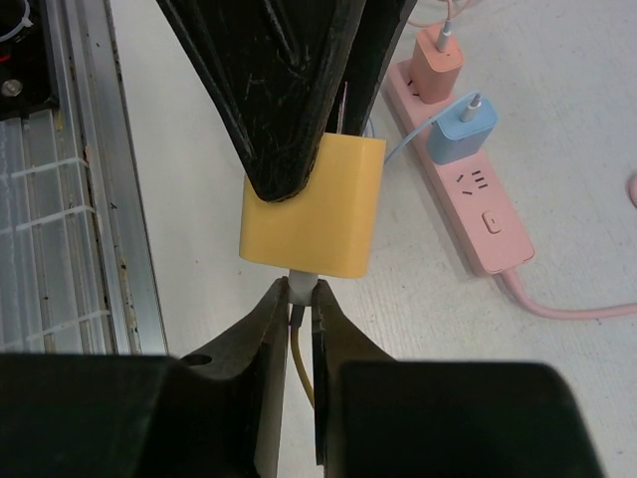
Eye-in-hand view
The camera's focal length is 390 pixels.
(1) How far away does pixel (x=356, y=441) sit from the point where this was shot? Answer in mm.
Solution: 33
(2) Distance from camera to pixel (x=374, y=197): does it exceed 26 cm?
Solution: Nope.
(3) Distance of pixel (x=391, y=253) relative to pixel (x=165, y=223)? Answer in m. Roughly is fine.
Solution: 0.20
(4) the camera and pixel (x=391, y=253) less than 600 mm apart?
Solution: Yep.
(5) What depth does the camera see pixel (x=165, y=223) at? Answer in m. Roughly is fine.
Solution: 0.34
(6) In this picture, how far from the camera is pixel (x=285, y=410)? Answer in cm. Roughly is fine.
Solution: 30
